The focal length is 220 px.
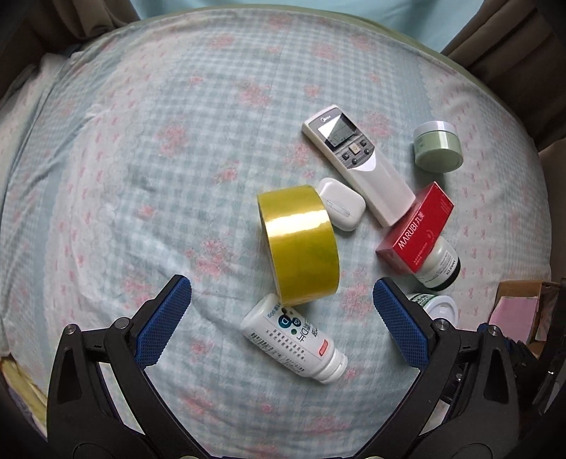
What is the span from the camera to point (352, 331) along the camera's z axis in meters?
0.206

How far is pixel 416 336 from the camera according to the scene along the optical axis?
6.7 cm

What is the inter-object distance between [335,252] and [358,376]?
0.602 feet

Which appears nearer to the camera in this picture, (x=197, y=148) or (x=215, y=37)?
(x=197, y=148)

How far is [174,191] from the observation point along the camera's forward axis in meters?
0.225

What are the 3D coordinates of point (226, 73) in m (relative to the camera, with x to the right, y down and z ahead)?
(-0.082, -0.207, 0.261)

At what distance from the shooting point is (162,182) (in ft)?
0.742

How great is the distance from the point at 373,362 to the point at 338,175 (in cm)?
22.7

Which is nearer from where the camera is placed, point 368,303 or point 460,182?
point 368,303

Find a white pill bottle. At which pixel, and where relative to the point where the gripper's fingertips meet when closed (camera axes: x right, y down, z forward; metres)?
(293, 338), offset (0.009, 0.069, 0.032)

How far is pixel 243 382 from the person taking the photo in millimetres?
186

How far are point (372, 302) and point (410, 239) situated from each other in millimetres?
80

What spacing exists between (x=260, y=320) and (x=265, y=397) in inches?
4.80

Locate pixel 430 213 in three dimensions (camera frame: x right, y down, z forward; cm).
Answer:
(16.1, -0.2, 19.9)

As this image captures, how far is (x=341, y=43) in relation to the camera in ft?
0.942

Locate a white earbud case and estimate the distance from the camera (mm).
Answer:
(341,204), 216 mm

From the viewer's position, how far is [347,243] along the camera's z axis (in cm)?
22.7

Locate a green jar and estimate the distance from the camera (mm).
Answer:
[439,146], 196 mm

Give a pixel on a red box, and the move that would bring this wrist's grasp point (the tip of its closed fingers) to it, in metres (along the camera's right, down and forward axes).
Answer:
(415, 230), offset (0.137, -0.020, 0.064)

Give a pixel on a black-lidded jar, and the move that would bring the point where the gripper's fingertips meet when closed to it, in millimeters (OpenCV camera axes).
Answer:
(440, 264), offset (164, 16, 49)

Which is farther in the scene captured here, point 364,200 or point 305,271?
point 364,200

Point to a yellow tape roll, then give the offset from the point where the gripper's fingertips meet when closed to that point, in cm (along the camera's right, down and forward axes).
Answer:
(298, 244), offset (1.0, -1.7, 0.5)

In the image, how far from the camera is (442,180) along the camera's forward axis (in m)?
0.249
